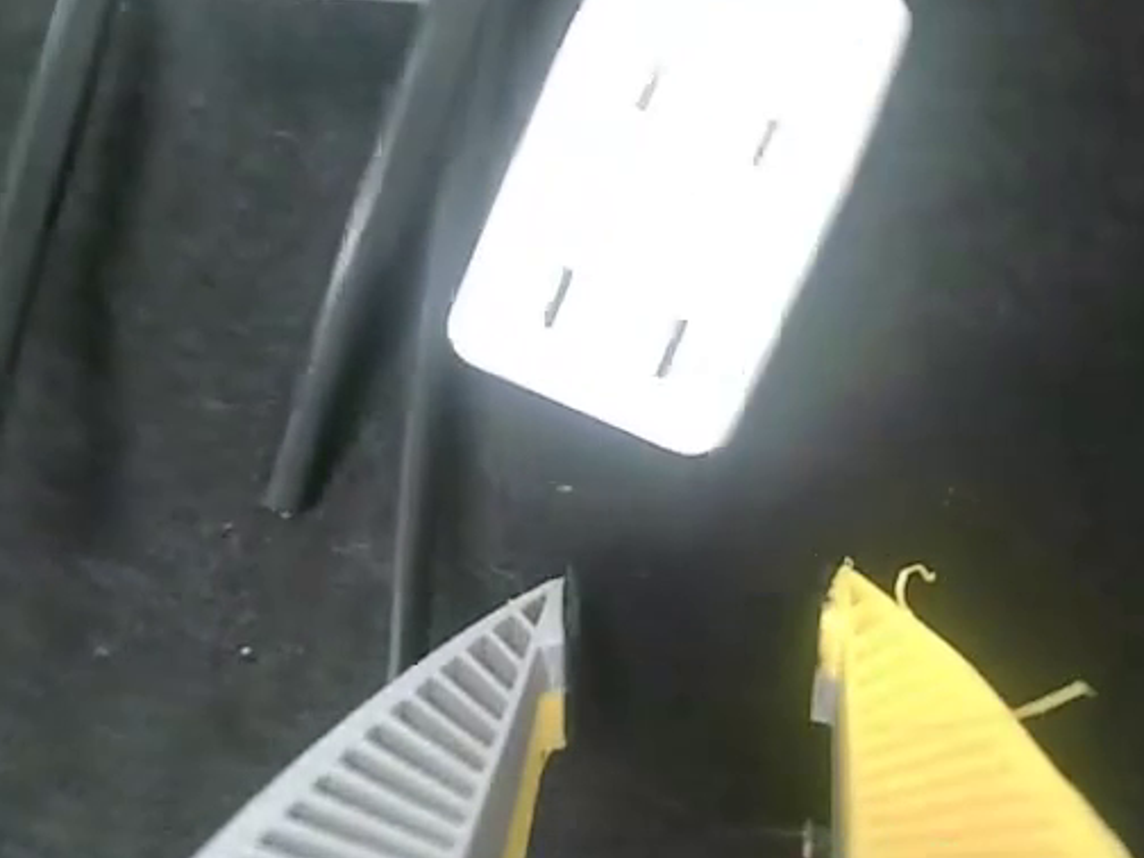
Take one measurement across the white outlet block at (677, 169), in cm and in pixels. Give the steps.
Physical size ≈ 3.0 cm
Opposite edges: (535, 107), (825, 234)
Size in the image = √((825 − 535)² + (234 − 107)²) = 317 px
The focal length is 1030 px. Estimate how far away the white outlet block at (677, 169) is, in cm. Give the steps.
Depth = focal length × physical size / size in the image = 1030 × 3.0 / 317 = 9.7 cm
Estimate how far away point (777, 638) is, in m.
0.130
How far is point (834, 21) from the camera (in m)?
0.097
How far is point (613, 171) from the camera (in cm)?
9.7
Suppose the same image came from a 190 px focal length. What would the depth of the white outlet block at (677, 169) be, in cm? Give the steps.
Depth = focal length × physical size / size in the image = 190 × 3.0 / 317 = 1.8 cm
